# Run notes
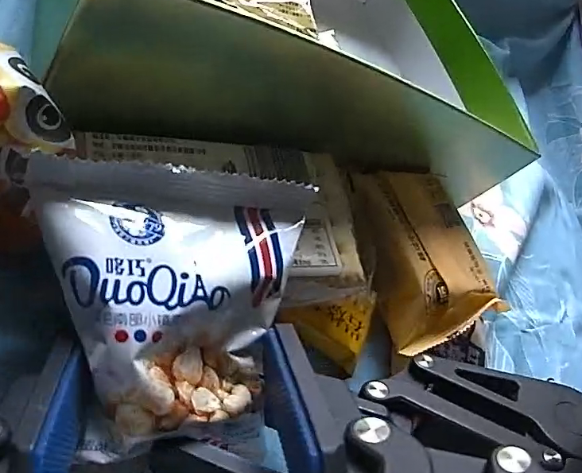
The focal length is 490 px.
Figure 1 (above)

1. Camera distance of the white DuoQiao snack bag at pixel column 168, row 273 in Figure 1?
0.106 m
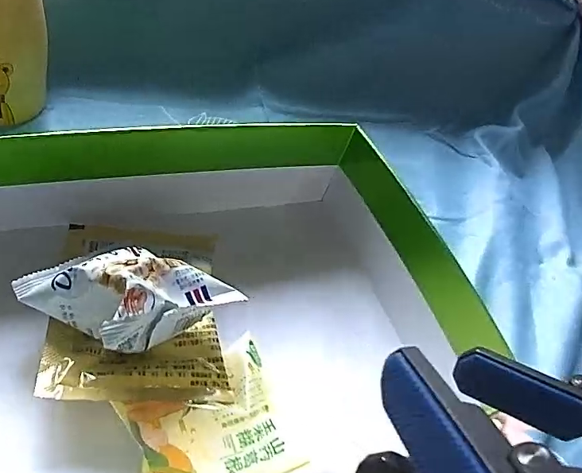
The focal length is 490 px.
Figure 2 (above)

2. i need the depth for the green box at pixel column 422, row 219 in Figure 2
0.275 m
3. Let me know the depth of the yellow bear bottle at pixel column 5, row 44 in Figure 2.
0.277 m
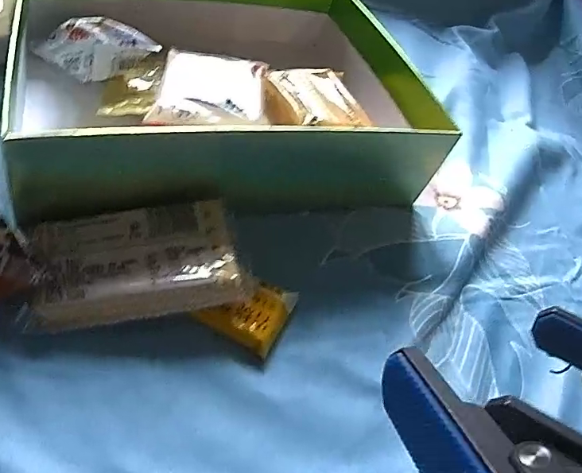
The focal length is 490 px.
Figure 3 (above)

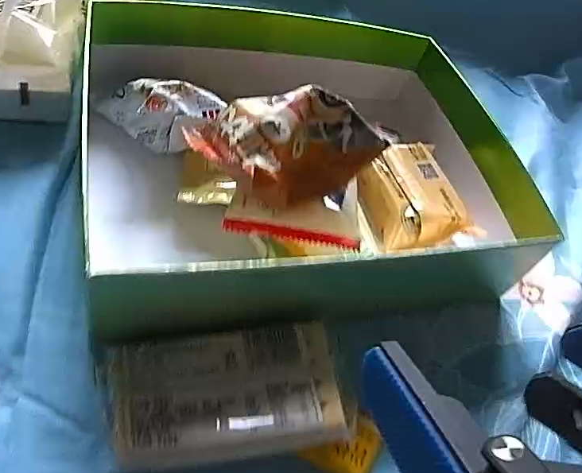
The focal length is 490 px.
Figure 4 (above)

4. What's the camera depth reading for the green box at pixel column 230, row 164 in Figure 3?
0.248 m
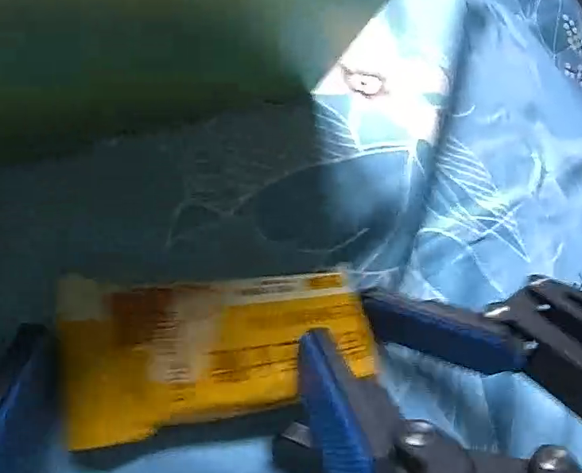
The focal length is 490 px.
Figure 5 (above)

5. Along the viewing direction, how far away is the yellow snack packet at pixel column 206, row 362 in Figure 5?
0.122 m
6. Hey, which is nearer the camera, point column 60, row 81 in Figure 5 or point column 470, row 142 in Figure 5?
point column 60, row 81 in Figure 5
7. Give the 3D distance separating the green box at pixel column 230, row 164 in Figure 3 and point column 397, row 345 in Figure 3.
0.139 m
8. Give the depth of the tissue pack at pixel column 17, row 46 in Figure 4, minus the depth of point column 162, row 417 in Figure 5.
0.132 m
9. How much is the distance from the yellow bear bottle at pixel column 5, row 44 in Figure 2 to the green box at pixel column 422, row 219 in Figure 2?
0.298 m
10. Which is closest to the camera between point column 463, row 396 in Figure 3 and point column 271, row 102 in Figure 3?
point column 463, row 396 in Figure 3
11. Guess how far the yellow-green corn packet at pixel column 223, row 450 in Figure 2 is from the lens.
0.200 m
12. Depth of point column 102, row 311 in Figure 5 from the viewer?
0.117 m
